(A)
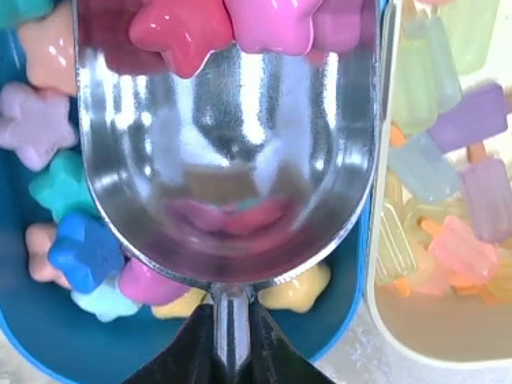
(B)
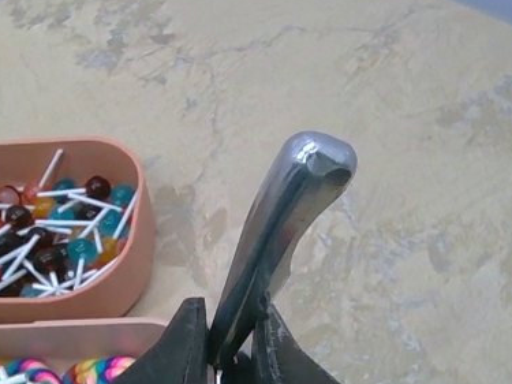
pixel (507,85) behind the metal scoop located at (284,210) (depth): 10.2 inches
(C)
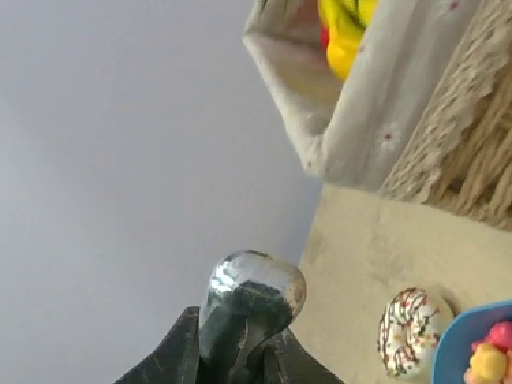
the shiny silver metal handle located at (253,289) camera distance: 3.1 inches
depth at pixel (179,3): 25.8 inches
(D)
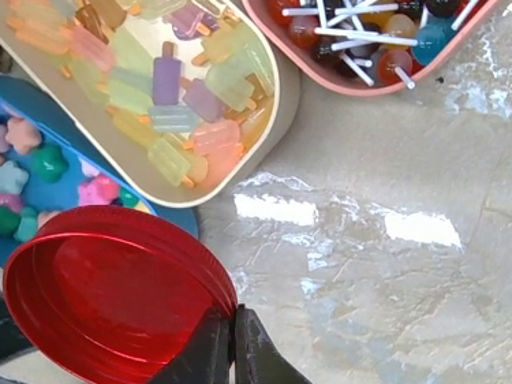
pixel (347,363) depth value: 11.8 inches
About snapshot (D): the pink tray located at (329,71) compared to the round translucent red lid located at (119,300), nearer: The round translucent red lid
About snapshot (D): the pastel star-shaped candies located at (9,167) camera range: 13.4 inches
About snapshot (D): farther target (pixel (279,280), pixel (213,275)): Pixel (279,280)
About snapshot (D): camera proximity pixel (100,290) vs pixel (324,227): Pixel (100,290)
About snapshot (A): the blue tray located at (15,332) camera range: 5.7 inches
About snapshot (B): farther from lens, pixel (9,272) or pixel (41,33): Pixel (41,33)
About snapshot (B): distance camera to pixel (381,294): 10.5 inches
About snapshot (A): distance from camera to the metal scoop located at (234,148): 4.7 inches
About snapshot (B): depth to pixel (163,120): 14.2 inches
